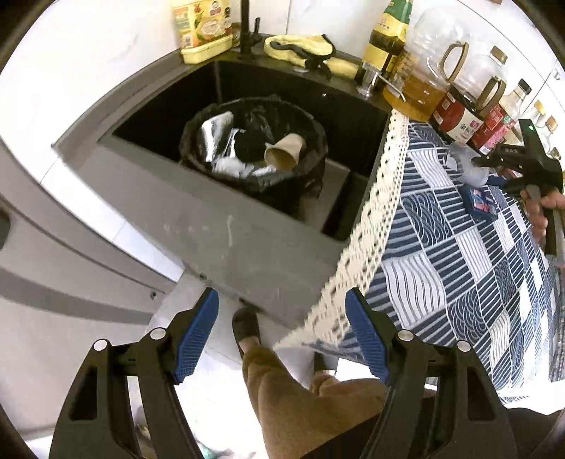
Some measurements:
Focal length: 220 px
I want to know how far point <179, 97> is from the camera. approximately 348 millimeters
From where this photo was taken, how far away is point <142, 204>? approximately 208 millimeters
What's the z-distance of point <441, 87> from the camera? approximately 242 millimeters
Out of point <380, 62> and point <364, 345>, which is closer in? point <364, 345>
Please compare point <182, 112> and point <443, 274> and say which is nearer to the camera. point <443, 274>
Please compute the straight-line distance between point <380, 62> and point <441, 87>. approximately 125 millimeters
